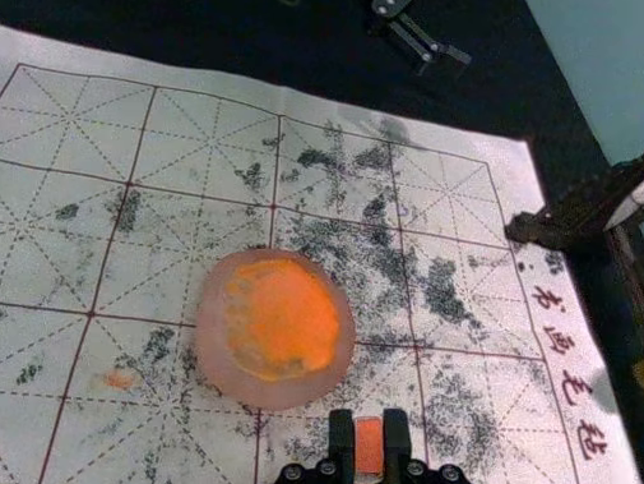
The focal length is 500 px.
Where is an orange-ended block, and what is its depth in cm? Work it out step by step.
Pixel: (367, 428)
Edges: (369, 418), (369, 474)
Apparent span = 474 − 418 = 56 px
Physical span ≈ 1.7 cm
Distance = focal length × physical span / apparent span = 500 × 1.7 / 56 = 15.2 cm
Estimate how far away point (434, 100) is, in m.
0.501
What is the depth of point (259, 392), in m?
0.274
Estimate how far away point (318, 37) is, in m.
0.501
